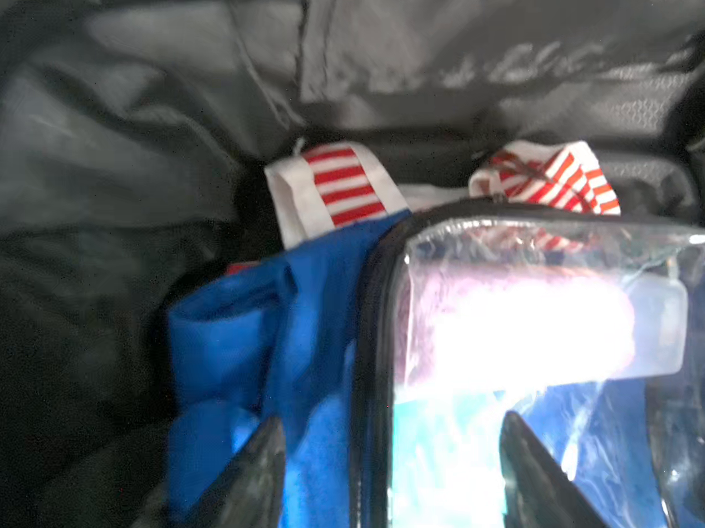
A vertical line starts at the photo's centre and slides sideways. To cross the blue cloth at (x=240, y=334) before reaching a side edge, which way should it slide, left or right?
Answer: Left.
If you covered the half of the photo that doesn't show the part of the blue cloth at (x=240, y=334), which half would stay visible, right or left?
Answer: Left.
